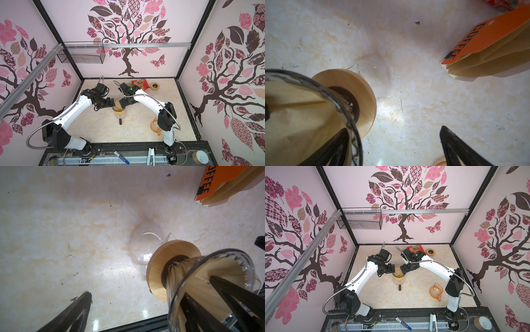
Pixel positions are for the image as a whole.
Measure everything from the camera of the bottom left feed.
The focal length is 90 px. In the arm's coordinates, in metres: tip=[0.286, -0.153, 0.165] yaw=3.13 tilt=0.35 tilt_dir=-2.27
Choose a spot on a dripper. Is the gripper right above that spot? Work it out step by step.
Dripper: at (157, 258)
Where the gripper would land: (119, 253)
Error right in the picture ≈ 0.045 m
Error up in the picture ≈ 0.025 m, ignoring height (the point only appears below the landing spot because of the viewpoint)
Picture right, in the arm's axes = (cos(yaw), sin(yaw)) = (cos(3.13), sin(3.13)) = (-1.000, 0.012)
Picture up, in the arm's axes = (-sin(yaw), cos(yaw)) = (-0.012, -1.000)
Move = error right × picture right + error up × picture up = 0.045 × (-1.000, 0.012) + 0.025 × (-0.012, -1.000) = (-0.045, -0.024) m
Target = tip + move = (0.286, -0.153) + (-0.045, -0.024) = (0.241, -0.177) m
Length of the move = √((-0.045)² + (-0.024)²) = 0.051 m
Lined up (within 0.02 m)? 0.051 ≥ 0.02, so no
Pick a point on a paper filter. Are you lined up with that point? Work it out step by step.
Paper filter: at (215, 270)
Where the gripper would land: (119, 253)
Error right in the picture ≈ 0.109 m
Error up in the picture ≈ 0.013 m, ignoring height (the point only appears below the landing spot because of the viewpoint)
Picture right, in the arm's axes = (cos(yaw), sin(yaw)) = (cos(3.13), sin(3.13)) = (-1.000, 0.012)
Picture up, in the arm's axes = (-sin(yaw), cos(yaw)) = (-0.012, -1.000)
Move = error right × picture right + error up × picture up = 0.109 × (-1.000, 0.012) + 0.013 × (-0.012, -1.000) = (-0.109, -0.012) m
Target = tip + move = (0.286, -0.153) + (-0.109, -0.012) = (0.177, -0.165) m
Length of the move = √((-0.109)² + (-0.012)²) = 0.110 m
Lined up (within 0.02 m)? 0.110 ≥ 0.02, so no
